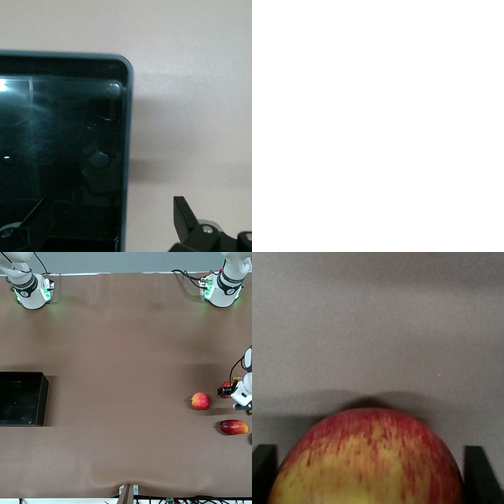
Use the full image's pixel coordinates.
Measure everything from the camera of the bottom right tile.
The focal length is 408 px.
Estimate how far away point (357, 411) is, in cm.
14.4
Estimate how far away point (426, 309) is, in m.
0.16
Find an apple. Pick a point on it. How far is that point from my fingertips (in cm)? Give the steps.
Where the fingertips would meet: at (369, 475), depth ≈ 16.4 cm
Apple: at (359, 490), depth ≈ 11.4 cm
Ahead = object depth - fingertip depth = 11.4 - 16.4 = -5.0 cm
Right of the fingertips ≈ 0.0 cm
Down from the fingertips ≈ -1.5 cm
Distance = √(ahead² + right² + down²) = √((-5.0)² + 0.0² + (-1.5)²) = 5.2 cm
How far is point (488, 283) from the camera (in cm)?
15.7
